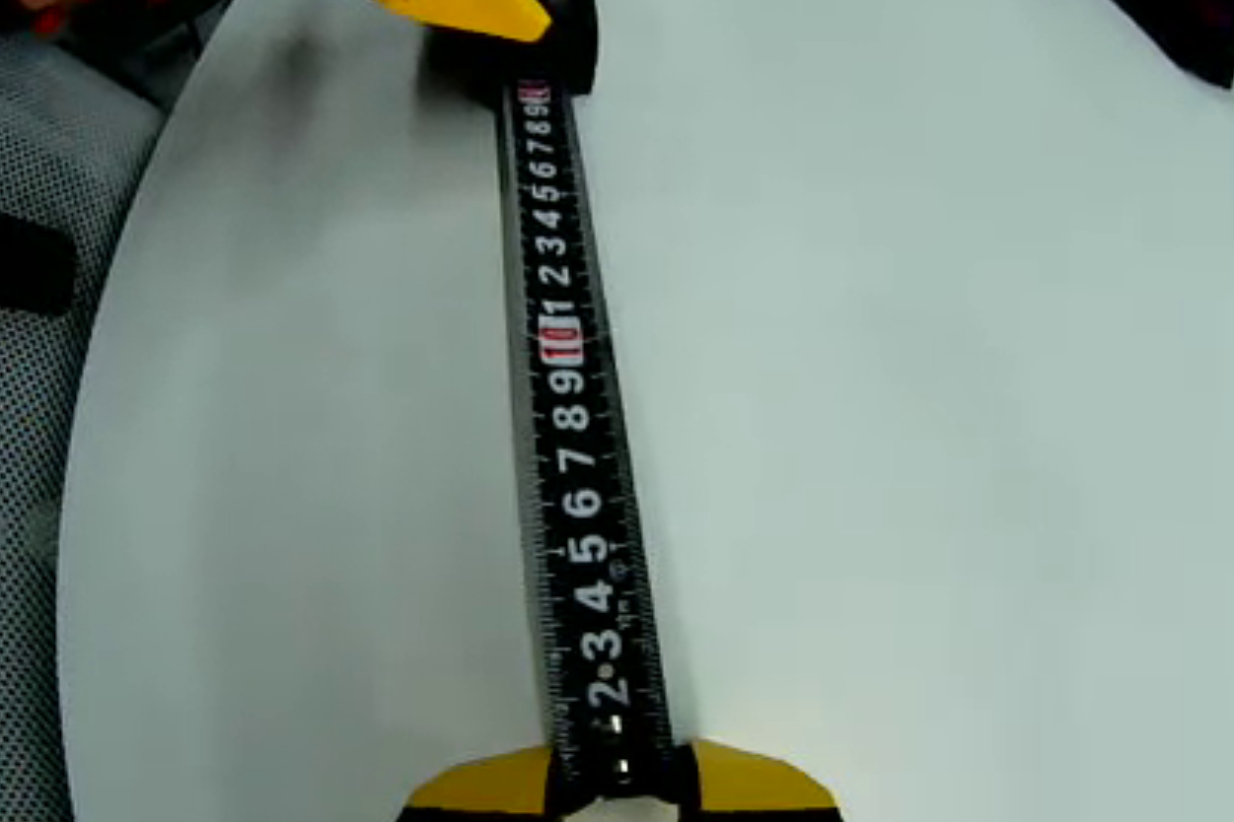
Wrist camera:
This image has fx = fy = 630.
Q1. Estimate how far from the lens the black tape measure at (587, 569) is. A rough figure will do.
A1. Maybe 12 centimeters.

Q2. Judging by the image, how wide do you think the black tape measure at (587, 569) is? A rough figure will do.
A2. 2 centimeters

